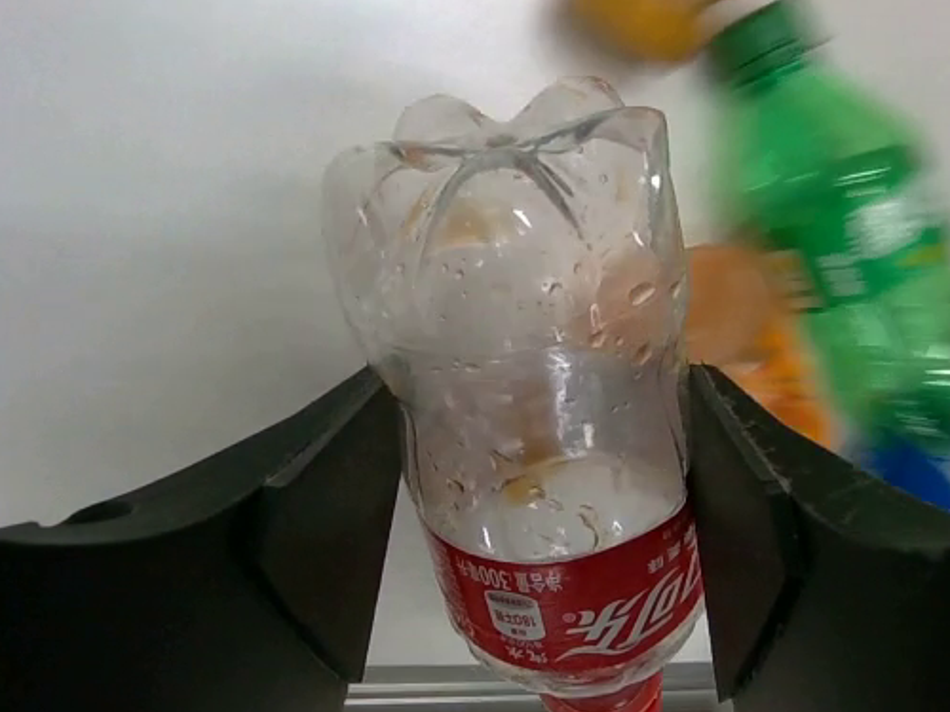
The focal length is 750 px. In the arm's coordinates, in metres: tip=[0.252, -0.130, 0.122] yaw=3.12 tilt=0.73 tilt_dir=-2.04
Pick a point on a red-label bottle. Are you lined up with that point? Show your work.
Red-label bottle: pixel (540, 460)
Where the gripper would land, going straight down: (545, 379)
Error right in the image ≈ -0.010 m
Error up in the image ≈ -0.005 m
Image right, in the arm's axes = (cos(yaw), sin(yaw)) = (cos(3.12), sin(3.12)) = (-1.000, 0.022)
Image up, in the arm's axes = (-sin(yaw), cos(yaw)) = (-0.022, -1.000)
Move = error right · image right + error up · image up = -0.010 · (-1.000, 0.022) + (-0.005) · (-0.022, -1.000) = (0.010, 0.005) m
Goal = tip + move = (0.252, -0.130) + (0.010, 0.005) = (0.262, -0.125) m
Length of the move = √(0.010² + 0.005²) = 0.011 m
Lined up (within 0.02 m)? 0.011 < 0.02, so yes
